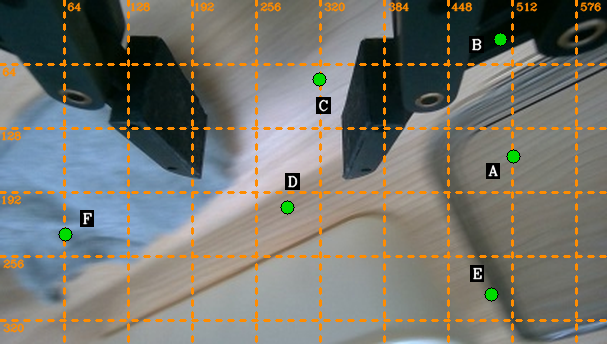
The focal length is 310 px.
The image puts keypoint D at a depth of 183 mm.
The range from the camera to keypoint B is 61 mm.
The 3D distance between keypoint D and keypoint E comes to 186 mm.
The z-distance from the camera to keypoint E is 244 mm.
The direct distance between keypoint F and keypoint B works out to 225 mm.
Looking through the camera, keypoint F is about 181 mm away.
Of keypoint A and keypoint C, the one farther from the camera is keypoint A.
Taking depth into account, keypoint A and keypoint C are 110 mm apart.
